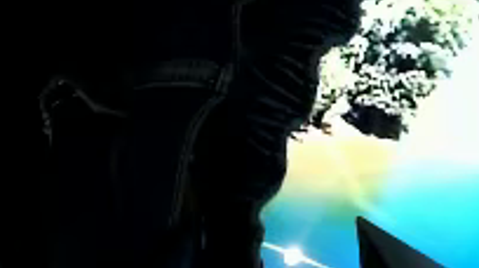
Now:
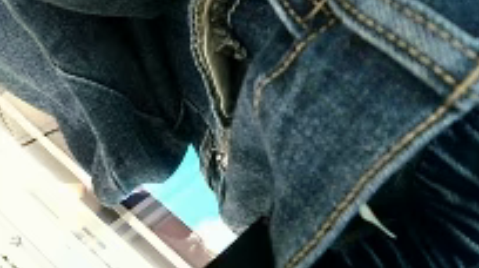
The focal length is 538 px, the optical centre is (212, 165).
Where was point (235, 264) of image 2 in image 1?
on the gripper
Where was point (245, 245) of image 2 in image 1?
on the gripper
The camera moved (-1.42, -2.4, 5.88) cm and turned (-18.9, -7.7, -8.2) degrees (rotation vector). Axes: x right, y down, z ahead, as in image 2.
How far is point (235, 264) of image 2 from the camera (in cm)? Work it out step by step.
In image 1: it moves with the camera, so can't triangulate
Depth by eye ≈ 12.7 cm
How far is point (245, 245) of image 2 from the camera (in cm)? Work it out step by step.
In image 1: it moves with the camera, so can't triangulate
Depth by eye ≈ 13.9 cm
